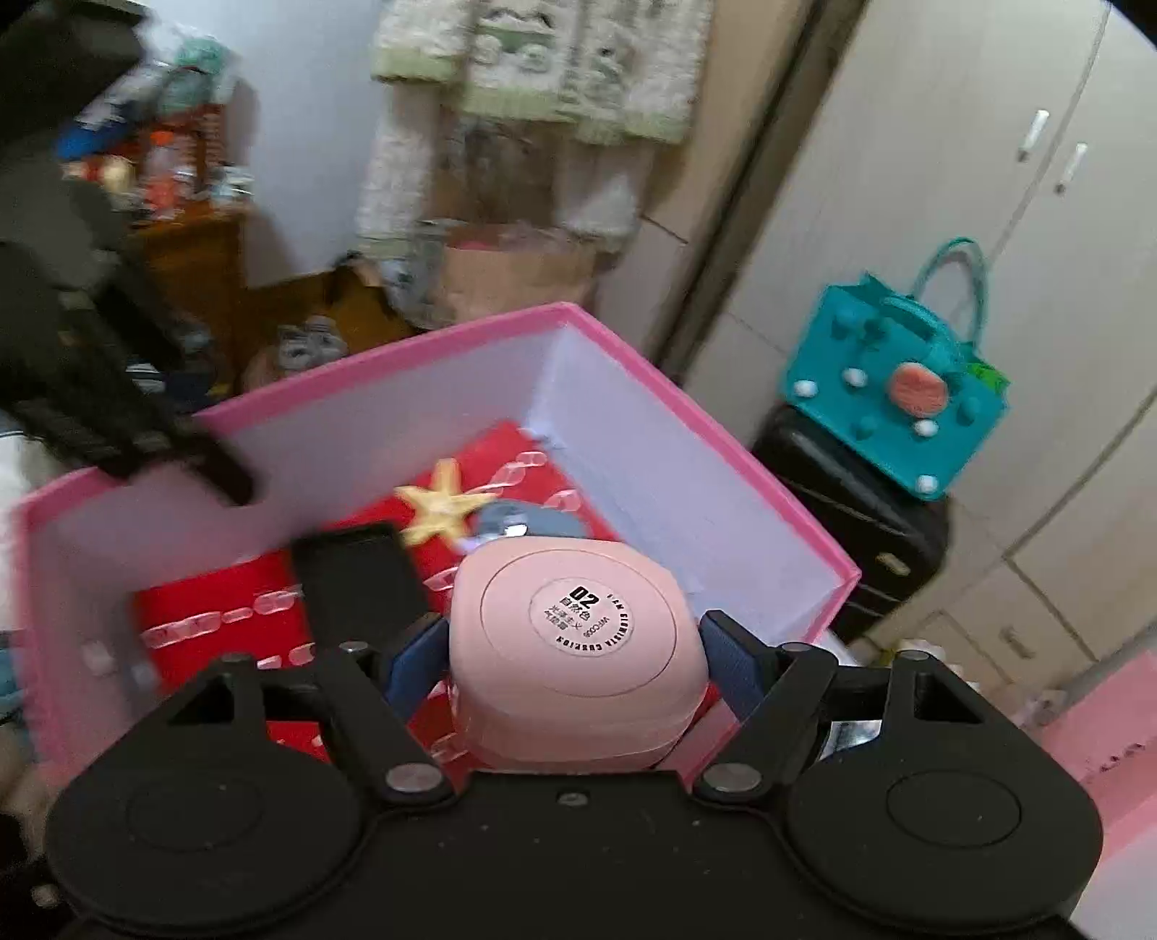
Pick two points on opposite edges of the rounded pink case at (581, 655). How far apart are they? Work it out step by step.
Physical size ≈ 6.2 cm
Endpoints: (448, 655), (705, 655)
Size in the image = 705 - 448 = 257 px
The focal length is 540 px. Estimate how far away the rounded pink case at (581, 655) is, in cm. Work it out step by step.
Distance = focal length * physical size / size in the image = 540 * 6.2 / 257 = 13.0 cm
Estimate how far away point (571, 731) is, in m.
0.11
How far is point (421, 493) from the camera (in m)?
0.29
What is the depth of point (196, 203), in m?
0.75
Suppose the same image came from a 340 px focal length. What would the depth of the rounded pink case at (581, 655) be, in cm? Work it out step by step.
Distance = focal length * physical size / size in the image = 340 * 6.2 / 257 = 8.2 cm
